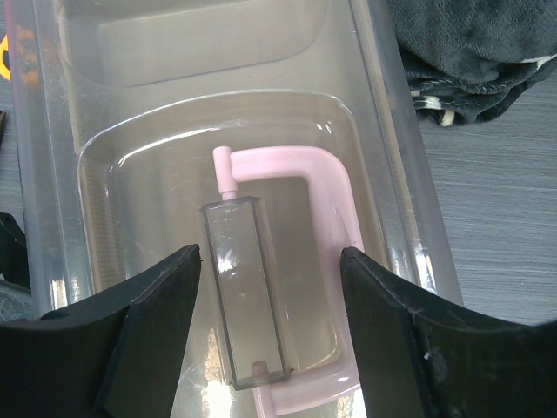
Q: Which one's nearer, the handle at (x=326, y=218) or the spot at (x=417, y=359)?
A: the spot at (x=417, y=359)
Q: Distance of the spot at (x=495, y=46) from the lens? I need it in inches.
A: 10.0 in
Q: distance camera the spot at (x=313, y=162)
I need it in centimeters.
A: 14.8 cm
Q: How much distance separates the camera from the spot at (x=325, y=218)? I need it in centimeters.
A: 14.4 cm
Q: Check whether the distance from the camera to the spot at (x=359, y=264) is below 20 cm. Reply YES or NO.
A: YES
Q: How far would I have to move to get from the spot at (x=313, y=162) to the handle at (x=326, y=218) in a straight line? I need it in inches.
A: 1.0 in
